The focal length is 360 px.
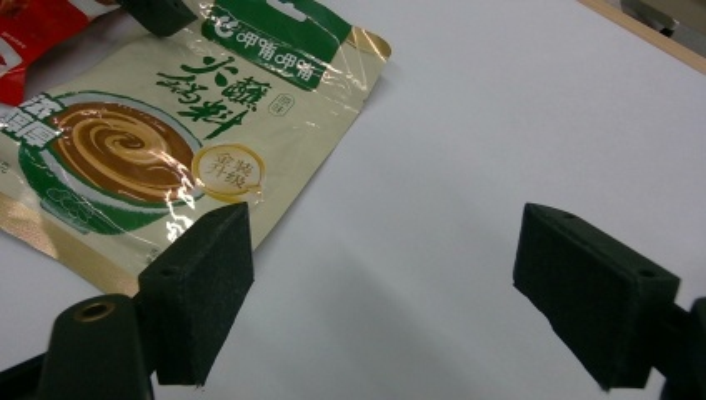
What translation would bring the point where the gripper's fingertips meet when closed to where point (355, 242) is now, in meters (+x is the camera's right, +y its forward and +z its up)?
(-0.007, 0.042, -0.010)

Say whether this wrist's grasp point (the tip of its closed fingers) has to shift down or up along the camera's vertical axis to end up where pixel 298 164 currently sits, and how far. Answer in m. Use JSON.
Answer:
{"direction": "up", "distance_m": 0.025}

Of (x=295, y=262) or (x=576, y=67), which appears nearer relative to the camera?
(x=295, y=262)

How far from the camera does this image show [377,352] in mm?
133

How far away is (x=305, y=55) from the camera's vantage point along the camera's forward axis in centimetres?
19.7

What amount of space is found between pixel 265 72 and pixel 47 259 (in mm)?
127

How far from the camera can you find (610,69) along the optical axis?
266mm

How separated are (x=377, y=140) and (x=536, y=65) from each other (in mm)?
147

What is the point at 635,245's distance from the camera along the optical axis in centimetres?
18.3

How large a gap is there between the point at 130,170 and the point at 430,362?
0.134 meters

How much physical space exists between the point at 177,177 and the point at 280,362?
79mm

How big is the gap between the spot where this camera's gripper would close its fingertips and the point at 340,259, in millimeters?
43

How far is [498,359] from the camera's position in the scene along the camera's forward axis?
14.0cm

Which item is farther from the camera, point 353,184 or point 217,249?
point 353,184

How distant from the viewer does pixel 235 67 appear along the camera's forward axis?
0.189 m

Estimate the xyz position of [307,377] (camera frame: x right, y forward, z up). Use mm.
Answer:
(-15, 125, -61)

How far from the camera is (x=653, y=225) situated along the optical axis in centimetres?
19.2

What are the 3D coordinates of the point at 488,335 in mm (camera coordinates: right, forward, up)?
(55, 144, -54)

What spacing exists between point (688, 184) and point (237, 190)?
0.847 feet

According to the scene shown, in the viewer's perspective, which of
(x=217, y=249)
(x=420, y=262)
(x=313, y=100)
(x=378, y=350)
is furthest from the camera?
(x=313, y=100)

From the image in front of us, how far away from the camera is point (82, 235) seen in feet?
0.418

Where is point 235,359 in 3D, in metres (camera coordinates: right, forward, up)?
(-0.040, 0.123, -0.054)

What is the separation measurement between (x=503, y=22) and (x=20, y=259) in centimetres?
31.6

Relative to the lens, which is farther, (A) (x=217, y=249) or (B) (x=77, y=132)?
(B) (x=77, y=132)

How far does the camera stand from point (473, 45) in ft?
0.816

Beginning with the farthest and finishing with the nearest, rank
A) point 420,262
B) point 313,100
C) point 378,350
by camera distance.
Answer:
1. point 313,100
2. point 420,262
3. point 378,350

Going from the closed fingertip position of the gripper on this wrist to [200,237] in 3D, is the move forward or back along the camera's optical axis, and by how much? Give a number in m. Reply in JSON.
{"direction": "back", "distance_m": 0.037}
